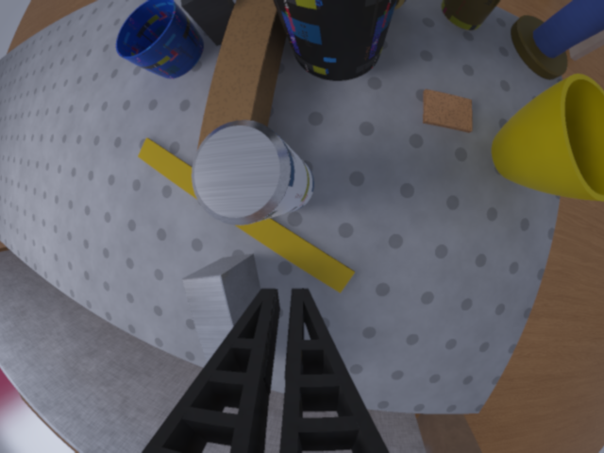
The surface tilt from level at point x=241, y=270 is 90 degrees.
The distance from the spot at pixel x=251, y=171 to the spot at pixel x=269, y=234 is 140 millimetres.
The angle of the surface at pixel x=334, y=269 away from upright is 90 degrees.
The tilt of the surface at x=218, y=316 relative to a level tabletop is 0 degrees.
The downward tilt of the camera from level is 80 degrees.
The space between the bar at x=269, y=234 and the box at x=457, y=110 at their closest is 160 millimetres.
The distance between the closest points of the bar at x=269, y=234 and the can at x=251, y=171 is 10 millimetres.
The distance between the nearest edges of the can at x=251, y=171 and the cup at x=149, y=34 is 152 millimetres.
